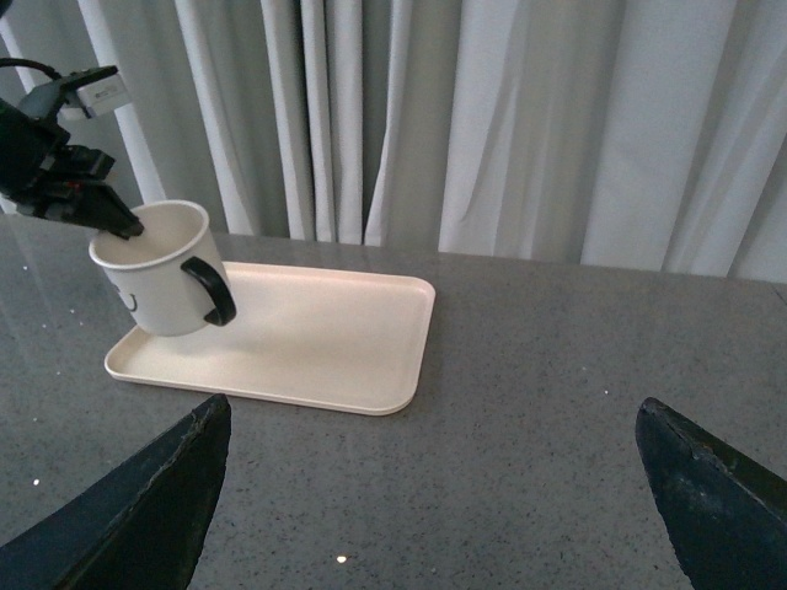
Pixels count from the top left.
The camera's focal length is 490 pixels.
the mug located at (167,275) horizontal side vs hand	Left.
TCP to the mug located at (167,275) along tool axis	28.0 cm.
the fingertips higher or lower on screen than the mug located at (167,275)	Lower.
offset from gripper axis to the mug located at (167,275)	Left by 19.4 cm; down by 11.3 cm.
